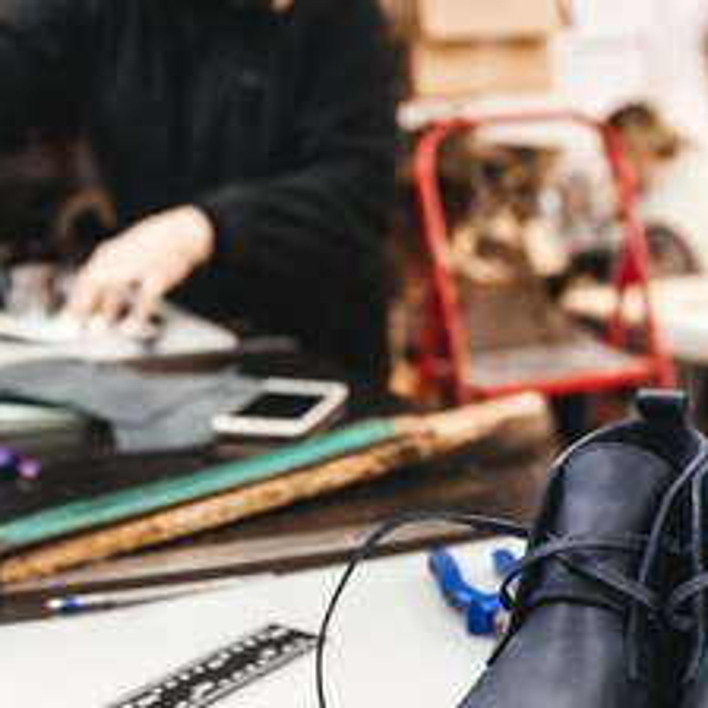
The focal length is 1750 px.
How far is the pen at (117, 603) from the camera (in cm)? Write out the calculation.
Edge pixels: (44, 604), (189, 594)
Actual size across the view ≈ 9.4 cm
Size in the image = sqrt((189 - 44)^2 + (604 - 594)^2) = 145 px
Distance = focal length * actual size / size in the image = 1750 * 9.4 / 145 = 113.4 cm
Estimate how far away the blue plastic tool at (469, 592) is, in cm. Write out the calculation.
Edge pixels: (493, 549), (492, 638)
Actual size across the view ≈ 5.5 cm
Size in the image = sqrt((493 - 492)^2 + (638 - 549)^2) = 89 px
Distance = focal length * actual size / size in the image = 1750 * 5.5 / 89 = 108.1 cm
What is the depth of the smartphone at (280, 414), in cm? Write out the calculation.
Edge pixels: (219, 414), (341, 413)
Actual size across the view ≈ 10.7 cm
Size in the image = sqrt((341 - 219)^2 + (414 - 413)^2) = 122 px
Distance = focal length * actual size / size in the image = 1750 * 10.7 / 122 = 153.5 cm
